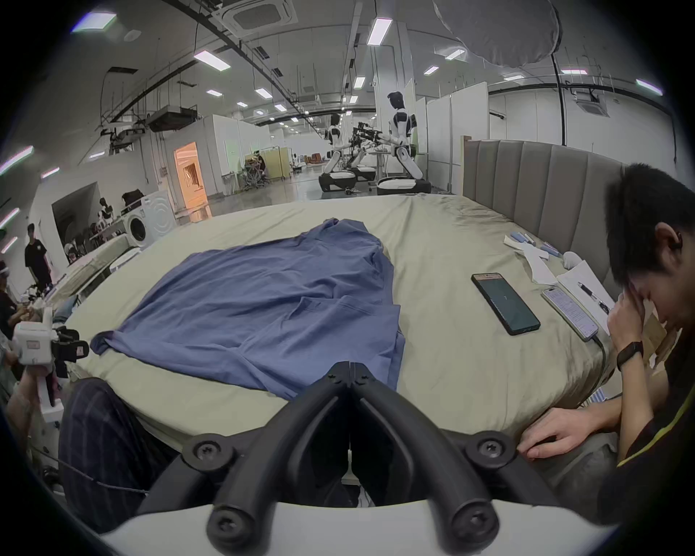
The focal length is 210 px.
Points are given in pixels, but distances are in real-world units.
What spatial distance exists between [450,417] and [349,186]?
4092 millimetres

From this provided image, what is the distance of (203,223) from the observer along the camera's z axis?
105.1cm

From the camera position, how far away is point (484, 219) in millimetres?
686

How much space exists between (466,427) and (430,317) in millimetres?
176

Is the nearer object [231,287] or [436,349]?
[436,349]

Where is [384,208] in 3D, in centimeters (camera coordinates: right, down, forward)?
(16.3, -30.3, 85.6)

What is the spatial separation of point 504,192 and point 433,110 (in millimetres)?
3615

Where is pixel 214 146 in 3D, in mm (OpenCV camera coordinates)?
(-4512, -4488, 5083)

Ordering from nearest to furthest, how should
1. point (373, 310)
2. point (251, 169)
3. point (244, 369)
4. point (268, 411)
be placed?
point (268, 411) → point (244, 369) → point (373, 310) → point (251, 169)

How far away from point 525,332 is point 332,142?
13.578ft

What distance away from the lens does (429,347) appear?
0.853ft

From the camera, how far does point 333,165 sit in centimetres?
366.6

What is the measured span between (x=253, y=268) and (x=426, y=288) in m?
0.383

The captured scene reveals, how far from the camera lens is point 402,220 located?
0.701 m

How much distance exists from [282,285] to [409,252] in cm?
30.7

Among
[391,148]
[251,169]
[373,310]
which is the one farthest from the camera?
[251,169]

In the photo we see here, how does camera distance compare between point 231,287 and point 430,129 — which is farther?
point 430,129

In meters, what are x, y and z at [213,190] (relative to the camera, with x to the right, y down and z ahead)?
(-4.813, -3.163, 5.951)

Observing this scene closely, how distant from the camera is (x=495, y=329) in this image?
0.872 feet

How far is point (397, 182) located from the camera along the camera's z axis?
242.8 centimetres

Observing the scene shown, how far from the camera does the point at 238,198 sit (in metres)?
5.164

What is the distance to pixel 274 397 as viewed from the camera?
21.3 centimetres

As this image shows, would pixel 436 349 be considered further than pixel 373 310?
No
